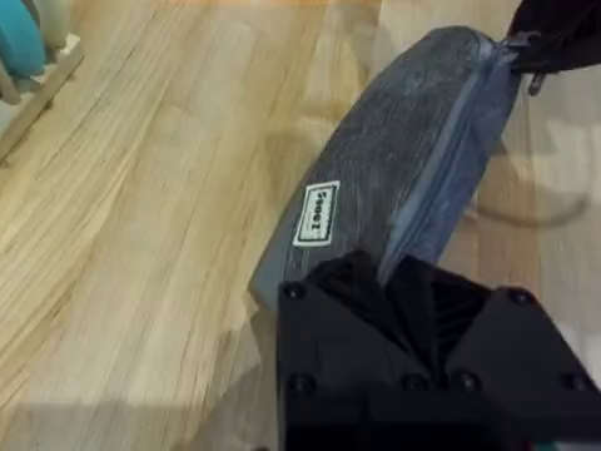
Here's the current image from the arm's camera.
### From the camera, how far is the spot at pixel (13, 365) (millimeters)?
207

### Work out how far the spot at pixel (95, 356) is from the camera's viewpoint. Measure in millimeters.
218

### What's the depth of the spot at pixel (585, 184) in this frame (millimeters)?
364

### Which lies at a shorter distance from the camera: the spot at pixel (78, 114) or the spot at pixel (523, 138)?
spot at pixel (78, 114)

